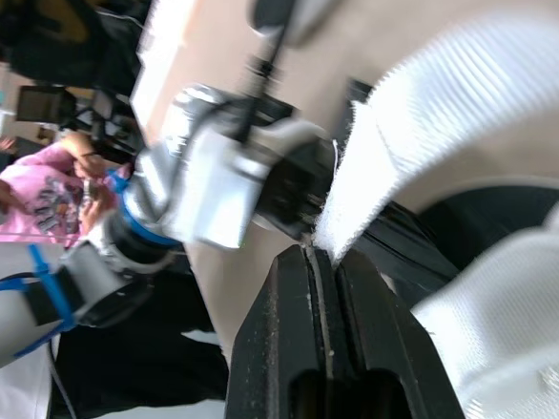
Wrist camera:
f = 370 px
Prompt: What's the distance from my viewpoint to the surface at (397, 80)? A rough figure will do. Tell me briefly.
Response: The surface at (397, 80) sits about 3 in away.

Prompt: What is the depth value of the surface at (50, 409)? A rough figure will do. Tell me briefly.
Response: It's roughly 24 in from the lens.

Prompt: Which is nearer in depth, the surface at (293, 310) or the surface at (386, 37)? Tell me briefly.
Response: The surface at (293, 310) is closest.

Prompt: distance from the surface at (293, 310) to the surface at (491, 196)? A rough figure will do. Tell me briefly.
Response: They're about 6 in apart.

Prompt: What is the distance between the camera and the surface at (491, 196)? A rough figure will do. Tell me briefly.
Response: 7 in from the camera.

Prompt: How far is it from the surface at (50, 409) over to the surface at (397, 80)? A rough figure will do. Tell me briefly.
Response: About 30 in apart.

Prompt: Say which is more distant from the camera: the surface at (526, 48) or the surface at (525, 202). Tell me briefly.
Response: The surface at (525, 202) is further.

